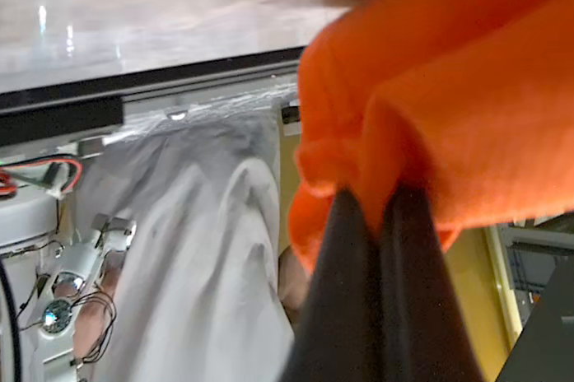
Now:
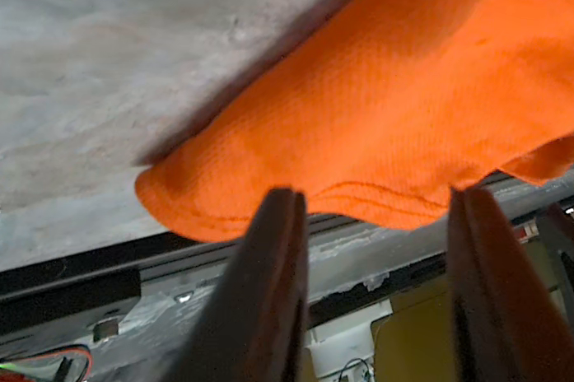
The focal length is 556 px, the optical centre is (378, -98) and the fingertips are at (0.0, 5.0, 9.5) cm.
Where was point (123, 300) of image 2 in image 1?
[109, 125]
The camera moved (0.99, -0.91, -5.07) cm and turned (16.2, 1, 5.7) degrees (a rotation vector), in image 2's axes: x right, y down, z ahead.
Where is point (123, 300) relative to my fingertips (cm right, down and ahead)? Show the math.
In image 1: (109, 125)
Lens distortion: small, but non-square pixels can throw off triangulation
Depth by eye ≈ 20.4 cm
Right of the camera ≈ -9.4 cm
Down from the camera ≈ 13.7 cm
Offset = (right, down, depth) - fingertips = (-9.4, 13.7, 20.4) - (0.0, 5.0, 9.5) = (-9.4, 8.7, 10.9) cm
Between the fingers? no
